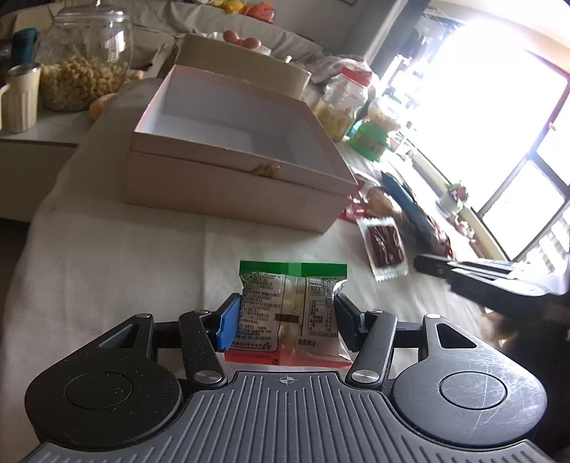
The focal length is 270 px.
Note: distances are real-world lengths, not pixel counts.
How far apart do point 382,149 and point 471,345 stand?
53.3cm

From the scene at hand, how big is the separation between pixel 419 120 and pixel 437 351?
3.740 m

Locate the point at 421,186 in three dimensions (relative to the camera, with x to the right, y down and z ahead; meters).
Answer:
(1.502, -0.537, 2.625)

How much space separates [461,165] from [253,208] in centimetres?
324.0

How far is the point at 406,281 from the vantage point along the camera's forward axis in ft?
0.937

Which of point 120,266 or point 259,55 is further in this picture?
point 259,55

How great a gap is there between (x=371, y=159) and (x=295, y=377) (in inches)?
21.35

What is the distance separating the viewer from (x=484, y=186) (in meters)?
2.304

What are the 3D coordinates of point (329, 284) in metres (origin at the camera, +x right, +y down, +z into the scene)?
(0.024, 0.027, 0.141)

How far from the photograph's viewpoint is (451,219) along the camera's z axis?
7.579 feet

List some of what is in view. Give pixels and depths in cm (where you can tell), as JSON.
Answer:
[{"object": "glass jar", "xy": [83, 64]}, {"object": "open pink box", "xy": [228, 199], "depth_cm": 21.2}]

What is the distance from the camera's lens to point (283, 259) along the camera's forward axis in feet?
0.737

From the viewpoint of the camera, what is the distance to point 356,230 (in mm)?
310

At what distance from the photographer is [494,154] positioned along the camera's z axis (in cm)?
215.2

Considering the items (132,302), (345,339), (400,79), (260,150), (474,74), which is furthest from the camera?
(400,79)

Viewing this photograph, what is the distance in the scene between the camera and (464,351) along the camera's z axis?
0.063 meters

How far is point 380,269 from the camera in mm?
275
